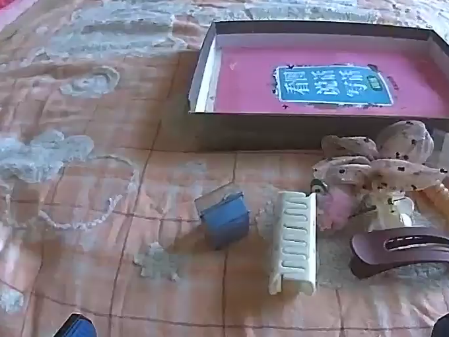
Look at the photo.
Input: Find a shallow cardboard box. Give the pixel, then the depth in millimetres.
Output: column 348, row 131, 339 mm
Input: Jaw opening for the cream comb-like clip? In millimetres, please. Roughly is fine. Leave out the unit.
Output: 28
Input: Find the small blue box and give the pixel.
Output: column 223, row 217
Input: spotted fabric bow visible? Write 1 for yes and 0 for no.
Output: 1
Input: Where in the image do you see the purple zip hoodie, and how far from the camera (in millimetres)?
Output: not in view
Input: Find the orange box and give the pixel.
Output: can't see any orange box
